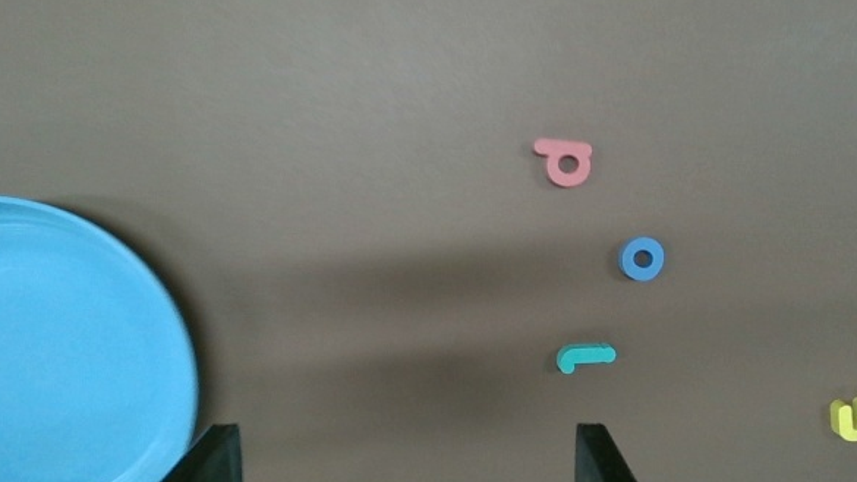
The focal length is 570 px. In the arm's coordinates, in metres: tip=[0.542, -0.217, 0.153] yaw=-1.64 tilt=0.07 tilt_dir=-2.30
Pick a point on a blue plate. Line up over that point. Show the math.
Blue plate: pixel (84, 365)
Spot straight below the gripper: (411, 296)
Gap right in the image ≈ -0.178 m
Gap up in the image ≈ -0.030 m
Image right, in the arm's axes = (cos(yaw), sin(yaw)) = (cos(-1.64), sin(-1.64)) = (-0.069, -0.998)
Image up, in the arm's axes = (-sin(yaw), cos(yaw)) = (0.998, -0.069)
Move = gap right * image right + gap up * image up = -0.178 * (-0.069, -0.998) + (-0.030) * (0.998, -0.069) = (-0.018, 0.180) m
New position = tip + move = (0.542, -0.217) + (-0.018, 0.180) = (0.524, -0.037) m
Length of the move = sqrt((-0.018)^2 + 0.180^2) = 0.181 m
Lined up before moving (within 0.02 m)? 0.181 >= 0.02, so no
